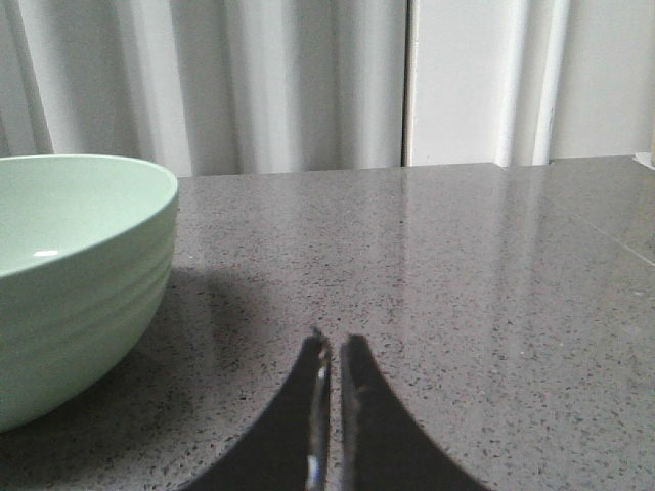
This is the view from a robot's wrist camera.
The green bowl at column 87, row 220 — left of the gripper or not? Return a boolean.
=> True
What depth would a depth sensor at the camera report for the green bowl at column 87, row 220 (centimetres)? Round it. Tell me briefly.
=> Maybe 32 centimeters.
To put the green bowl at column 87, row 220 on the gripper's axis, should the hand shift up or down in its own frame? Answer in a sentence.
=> It's down.
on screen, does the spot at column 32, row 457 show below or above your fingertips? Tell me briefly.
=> In the photo, the spot at column 32, row 457 is below the fingertips.
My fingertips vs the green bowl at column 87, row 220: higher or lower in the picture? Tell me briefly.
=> In the picture, the fingertips appear lower than the green bowl at column 87, row 220.
